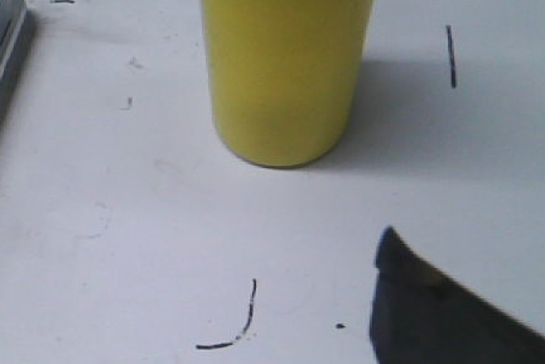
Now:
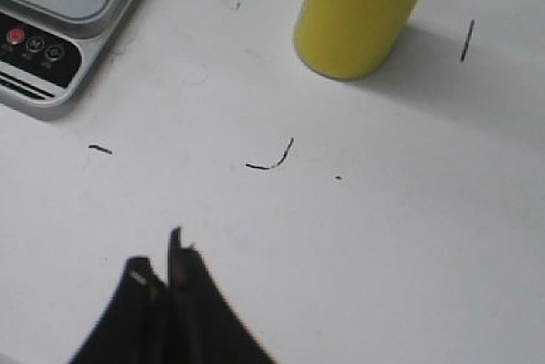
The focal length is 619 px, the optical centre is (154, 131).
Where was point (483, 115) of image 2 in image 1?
[515, 158]
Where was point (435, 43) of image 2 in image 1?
[409, 73]
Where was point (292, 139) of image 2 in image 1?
[254, 282]
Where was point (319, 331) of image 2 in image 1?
out of view
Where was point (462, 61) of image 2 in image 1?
[454, 87]
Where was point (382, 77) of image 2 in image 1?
[355, 145]
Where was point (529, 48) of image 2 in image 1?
[537, 42]
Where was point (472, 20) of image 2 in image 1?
[447, 27]
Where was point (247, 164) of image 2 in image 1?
[199, 346]
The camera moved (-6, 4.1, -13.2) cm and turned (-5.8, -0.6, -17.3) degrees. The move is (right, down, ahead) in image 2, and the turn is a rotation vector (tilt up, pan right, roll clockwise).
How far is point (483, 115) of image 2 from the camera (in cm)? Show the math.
Match in image 1: (515, 158)
Lens distortion: small
With the camera's turn undone = (515, 158) rotated by (5.8, 0.6, 17.3) degrees = (506, 203)
Disparity in y = 203 - 115 = 88 px
Pixels from centre = 203 - 131 = 72 px
Depth = (focal length · move down - pixels from centre · move ahead) / disparity = (619 · 4.1 - 72 · (-13.2)) / 88 = (2537.9 - (-950.4)) / 88 = 3488.3 / 88 = 39.6 cm
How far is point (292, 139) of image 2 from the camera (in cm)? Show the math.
Match in image 1: (254, 282)
Lens distortion: small
With the camera's turn undone = (254, 282) rotated by (5.8, 0.6, 17.3) degrees = (219, 241)
Disparity in y = 241 - 139 = 102 px
Pixels from centre = 241 - 131 = 110 px
Depth = (focal length · move down - pixels from centre · move ahead) / disparity = (619 · 4.1 - 110 · (-13.2)) / 102 = (2537.9 - (-1452)) / 102 = 3989.9 / 102 = 39.1 cm
